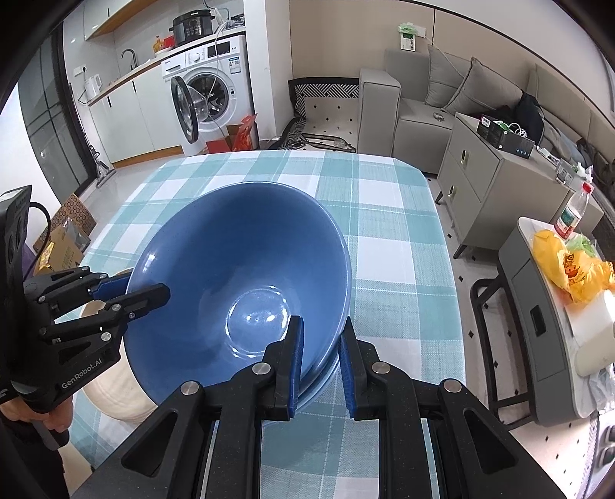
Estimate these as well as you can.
The point at (440,278) is at a depth of 11.0 in.
In camera coordinates, the point at (408,90) has a depth of 48.4 in.
The image puts the point at (244,237) at a depth of 7.5 in.
Seen from the camera, the point at (386,412) lies at a depth of 2.2 in.
Weighing the point at (345,322) against the point at (496,289) for camera distance, the nearer is the point at (345,322).
The point at (236,170) has a depth from the camera of 17.7 in.
